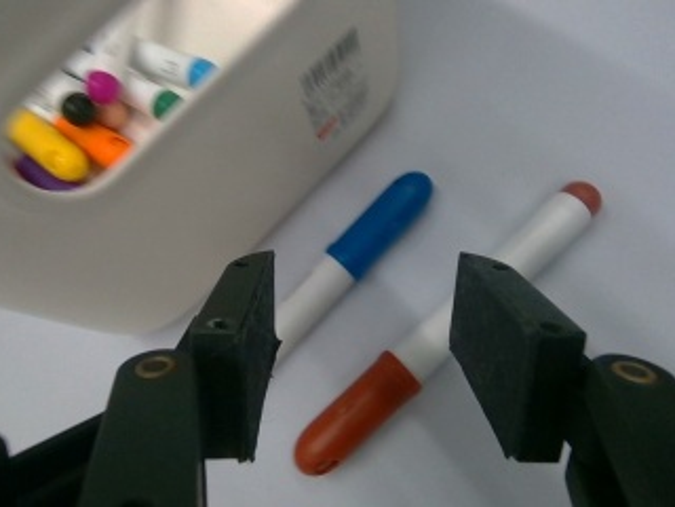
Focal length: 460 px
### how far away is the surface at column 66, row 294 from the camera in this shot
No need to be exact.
I'd estimate 13 cm.

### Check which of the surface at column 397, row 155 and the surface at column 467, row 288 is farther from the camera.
I think the surface at column 397, row 155.

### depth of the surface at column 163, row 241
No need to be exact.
Looks like 14 cm.

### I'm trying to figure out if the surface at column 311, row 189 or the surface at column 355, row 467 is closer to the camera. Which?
The surface at column 355, row 467 is nearer the lens.

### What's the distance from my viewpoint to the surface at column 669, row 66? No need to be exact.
Estimated at 18 cm.

